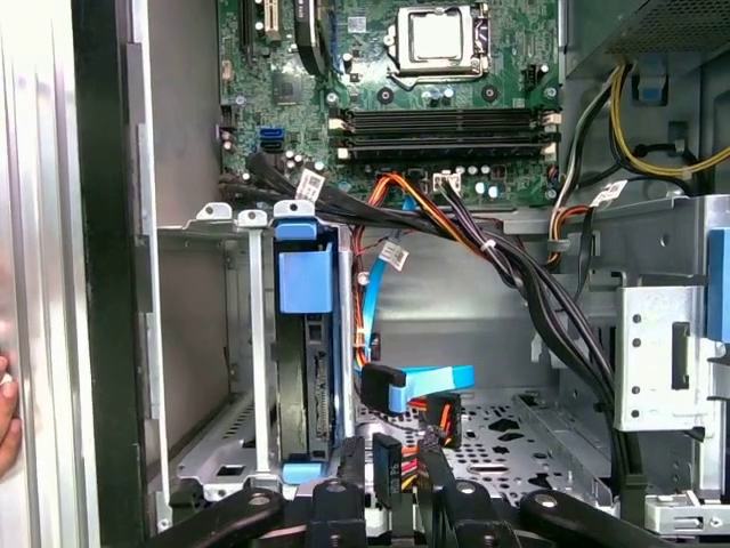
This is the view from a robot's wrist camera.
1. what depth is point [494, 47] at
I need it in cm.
Approx. 32.1 centimetres.
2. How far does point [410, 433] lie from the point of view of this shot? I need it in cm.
Approx. 28.2 centimetres.
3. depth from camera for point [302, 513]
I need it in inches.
Approx. 4.2 inches.
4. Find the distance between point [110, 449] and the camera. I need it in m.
Approx. 0.182 metres.
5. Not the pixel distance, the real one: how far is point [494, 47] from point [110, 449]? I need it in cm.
Approx. 33.6 centimetres.
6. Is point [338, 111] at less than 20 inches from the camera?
Yes.
